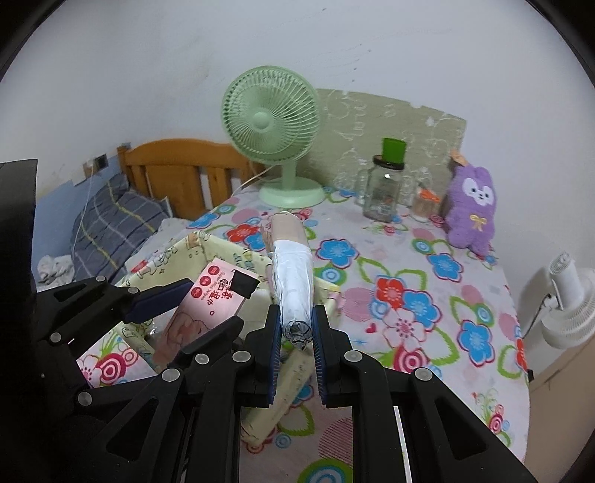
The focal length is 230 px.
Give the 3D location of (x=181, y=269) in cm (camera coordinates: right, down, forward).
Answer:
(-14.2, 1.9, 26.1)

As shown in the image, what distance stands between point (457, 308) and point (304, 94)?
45.4 centimetres

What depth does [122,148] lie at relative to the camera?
35.66 inches

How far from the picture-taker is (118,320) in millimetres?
103

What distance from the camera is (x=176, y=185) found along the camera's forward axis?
2.878 feet

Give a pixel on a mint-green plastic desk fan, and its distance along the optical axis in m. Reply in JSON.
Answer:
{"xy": [277, 126], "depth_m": 0.383}

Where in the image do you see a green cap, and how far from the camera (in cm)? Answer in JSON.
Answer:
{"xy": [394, 150], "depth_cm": 40.3}

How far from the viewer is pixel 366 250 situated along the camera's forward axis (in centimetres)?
41.2

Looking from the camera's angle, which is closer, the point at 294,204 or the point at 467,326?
the point at 467,326

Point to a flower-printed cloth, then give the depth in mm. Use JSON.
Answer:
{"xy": [428, 282], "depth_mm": 344}

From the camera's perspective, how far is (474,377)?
0.663 feet

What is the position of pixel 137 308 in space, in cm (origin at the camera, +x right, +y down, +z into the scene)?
(-9.4, 3.2, 11.0)

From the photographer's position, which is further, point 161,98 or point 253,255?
point 161,98

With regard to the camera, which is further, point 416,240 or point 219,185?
point 219,185

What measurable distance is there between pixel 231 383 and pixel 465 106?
0.66 m

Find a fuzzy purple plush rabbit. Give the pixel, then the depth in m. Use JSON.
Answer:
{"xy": [472, 208], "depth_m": 0.391}

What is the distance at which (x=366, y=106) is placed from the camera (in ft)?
1.55

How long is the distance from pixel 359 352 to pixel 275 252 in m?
0.08

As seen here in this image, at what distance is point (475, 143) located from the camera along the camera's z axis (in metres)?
0.39

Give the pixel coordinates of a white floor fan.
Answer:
(565,305)

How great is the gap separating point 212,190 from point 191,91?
0.41m

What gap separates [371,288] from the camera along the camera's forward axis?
13.27 inches
